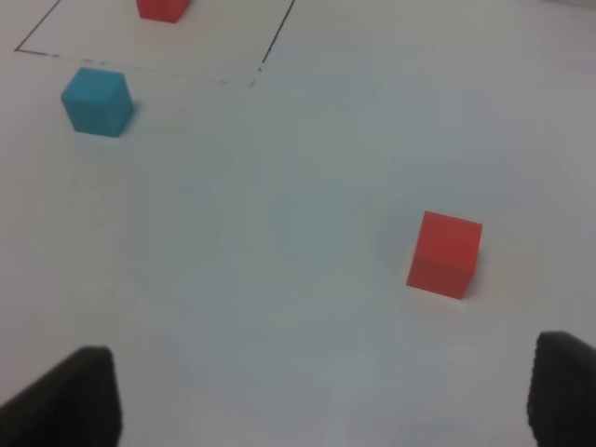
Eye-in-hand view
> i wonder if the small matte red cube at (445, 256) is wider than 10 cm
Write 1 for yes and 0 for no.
0
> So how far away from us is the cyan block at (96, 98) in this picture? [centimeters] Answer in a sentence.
Looking through the camera, the cyan block at (96, 98) is about 48.6 cm away.
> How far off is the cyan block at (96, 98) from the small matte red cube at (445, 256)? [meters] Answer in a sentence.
The vector from the small matte red cube at (445, 256) to the cyan block at (96, 98) has a length of 0.317 m.
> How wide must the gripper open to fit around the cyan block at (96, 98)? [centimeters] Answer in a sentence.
To grasp the cyan block at (96, 98), the gripper must open about 6.3 cm.
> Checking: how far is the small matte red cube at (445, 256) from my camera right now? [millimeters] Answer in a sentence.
Looking through the camera, the small matte red cube at (445, 256) is about 386 mm away.
